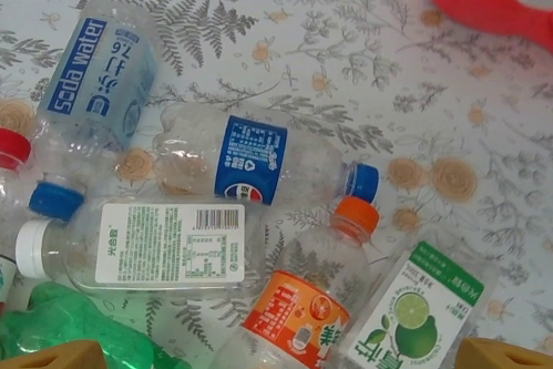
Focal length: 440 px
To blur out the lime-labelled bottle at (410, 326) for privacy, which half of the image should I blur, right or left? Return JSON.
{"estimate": "right"}

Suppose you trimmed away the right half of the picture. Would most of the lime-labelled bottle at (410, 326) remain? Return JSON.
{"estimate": "no"}

